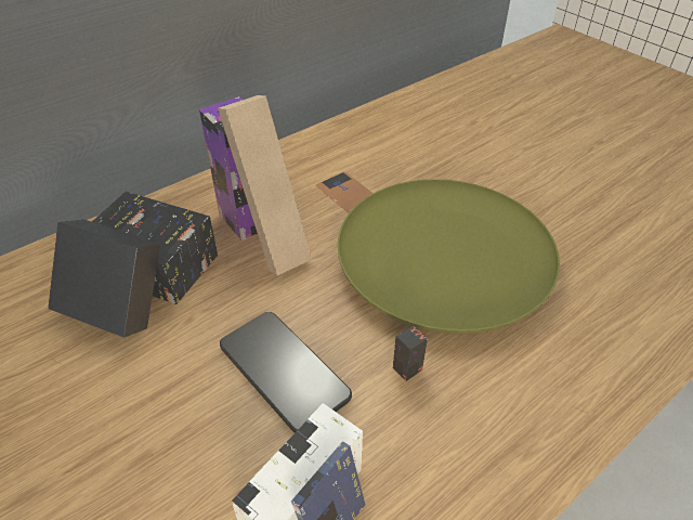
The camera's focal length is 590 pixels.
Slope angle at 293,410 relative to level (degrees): 0 degrees
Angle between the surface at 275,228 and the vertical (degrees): 23 degrees
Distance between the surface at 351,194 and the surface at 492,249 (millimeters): 212 millimetres
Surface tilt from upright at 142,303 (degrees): 0 degrees
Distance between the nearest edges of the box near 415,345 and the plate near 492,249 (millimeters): 26 millimetres
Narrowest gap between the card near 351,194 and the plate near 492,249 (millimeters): 17 millimetres
